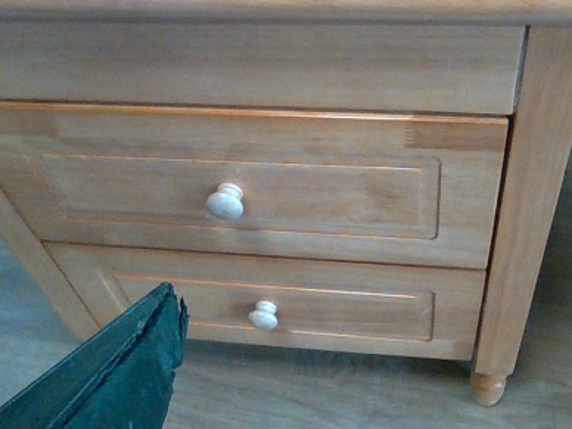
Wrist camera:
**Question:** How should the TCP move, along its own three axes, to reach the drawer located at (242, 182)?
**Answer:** left by 9.0 cm / down by 14.4 cm / forward by 27.2 cm

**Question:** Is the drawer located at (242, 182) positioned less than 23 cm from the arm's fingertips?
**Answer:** no

